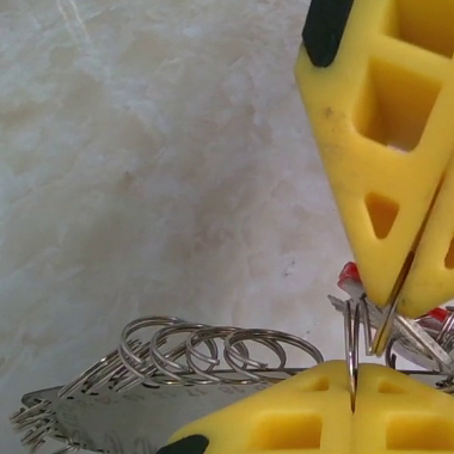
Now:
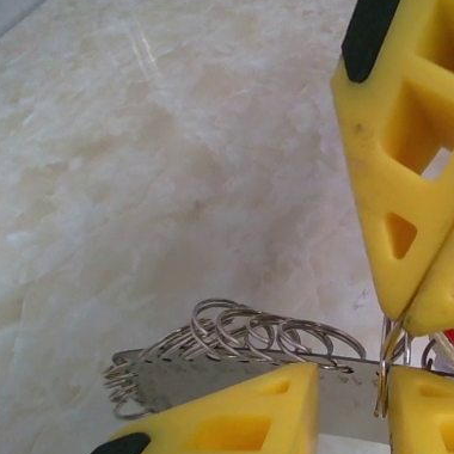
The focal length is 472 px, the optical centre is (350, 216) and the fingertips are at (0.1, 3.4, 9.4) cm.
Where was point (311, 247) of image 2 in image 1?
[242, 218]
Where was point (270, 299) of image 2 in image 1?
[201, 269]
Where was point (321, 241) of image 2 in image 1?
[253, 213]
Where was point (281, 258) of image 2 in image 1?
[212, 229]
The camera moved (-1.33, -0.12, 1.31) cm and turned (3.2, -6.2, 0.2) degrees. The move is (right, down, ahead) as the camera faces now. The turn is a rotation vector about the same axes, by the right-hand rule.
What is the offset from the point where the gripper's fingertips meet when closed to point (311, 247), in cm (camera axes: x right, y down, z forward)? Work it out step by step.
Same point in image 1: (242, 218)
Lens distortion: small
Without the rotation = (242, 218) rotated by (-3.2, 6.2, -0.2) degrees = (295, 244)
Disparity in x = 295 - 311 = -16 px
Pixels from centre = 295 - 350 = -55 px
Depth = (focal length * move right - pixels from centre * move ahead) / disparity = (472 * (-1.33) - (-55) * 1.31) / (-16) = (-627.76 - (-72.05)) / (-16) = -555.71 / (-16) = 34.7 cm
Right of the camera = (x - centre x) * depth / focal length = (311 - 350) * 34.7 / 472 = -2.9 cm
Down from the camera = (y - centre y) * depth / focal length = (247 - 216) * 34.7 / 472 = 2.3 cm
From the fingertips = (right, down, depth) - fingertips = (-2.9, 2.3, 34.7) - (0.1, 3.4, 9.4) = (-3.0, -1.1, 25.3) cm
If I closed now, would that point be between the fingertips? no
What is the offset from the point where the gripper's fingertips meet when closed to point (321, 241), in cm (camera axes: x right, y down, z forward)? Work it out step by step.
Same point in image 1: (253, 213)
Lens distortion: small
Without the rotation = (253, 213) rotated by (-3.2, 6.2, -0.2) degrees = (305, 239)
Disparity in x = 305 - 321 = -16 px
Pixels from centre = 305 - 350 = -45 px
Depth = (focal length * move right - pixels from centre * move ahead) / disparity = (472 * (-1.33) - (-45) * 1.31) / (-16) = (-627.76 - (-58.95)) / (-16) = -568.81 / (-16) = 35.6 cm
Right of the camera = (x - centre x) * depth / focal length = (321 - 350) * 35.6 / 472 = -2.2 cm
Down from the camera = (y - centre y) * depth / focal length = (241 - 216) * 35.6 / 472 = 1.9 cm
From the fingertips = (right, down, depth) - fingertips = (-2.2, 1.9, 35.6) - (0.1, 3.4, 9.4) = (-2.3, -1.5, 26.2) cm
If I closed now, would that point be between the fingertips? no
